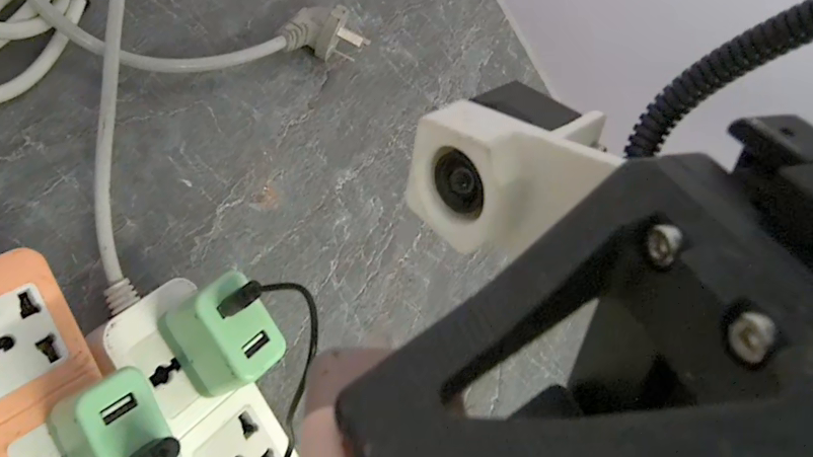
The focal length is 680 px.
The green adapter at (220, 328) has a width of 4.2 cm.
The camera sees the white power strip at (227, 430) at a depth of 30.6 cm.
